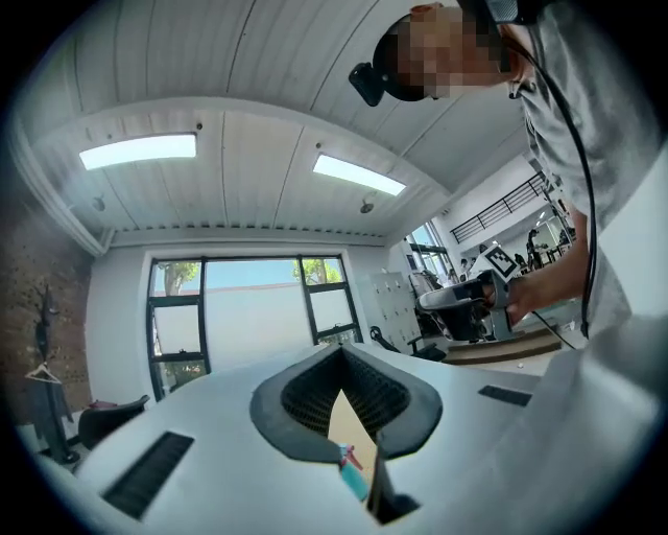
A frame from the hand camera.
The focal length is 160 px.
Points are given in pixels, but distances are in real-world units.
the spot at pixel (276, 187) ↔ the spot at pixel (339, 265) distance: 2.16 m.
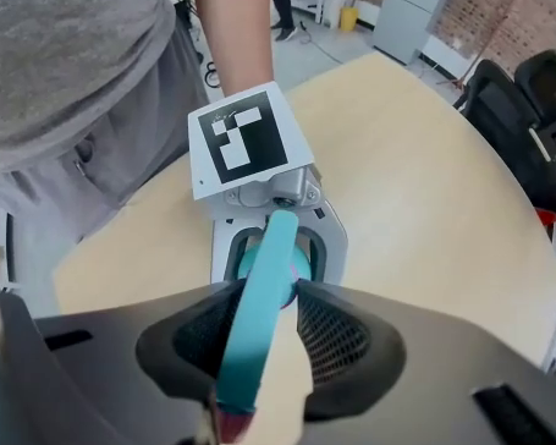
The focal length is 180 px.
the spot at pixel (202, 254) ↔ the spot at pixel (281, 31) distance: 2.56 m.
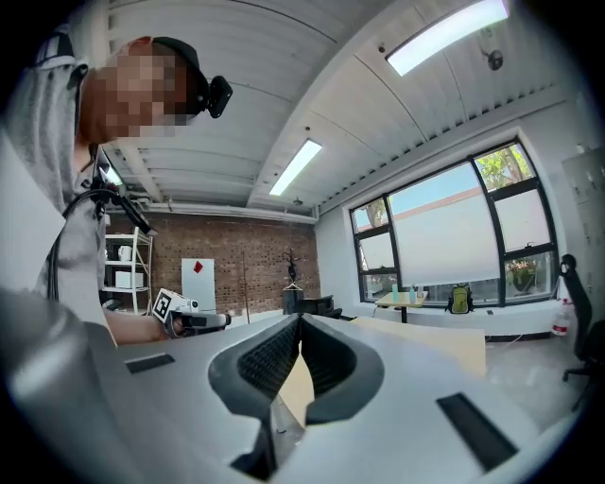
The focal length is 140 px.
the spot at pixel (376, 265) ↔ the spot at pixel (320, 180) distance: 2.14 m.
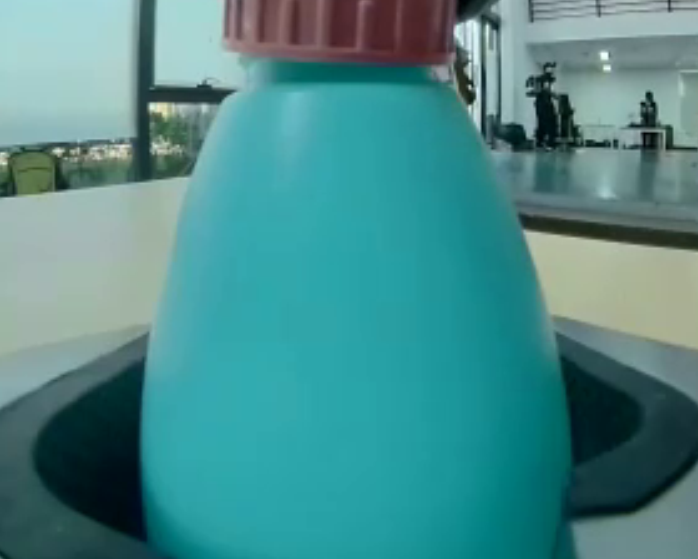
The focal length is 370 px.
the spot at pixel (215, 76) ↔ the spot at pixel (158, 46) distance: 0.48 m.
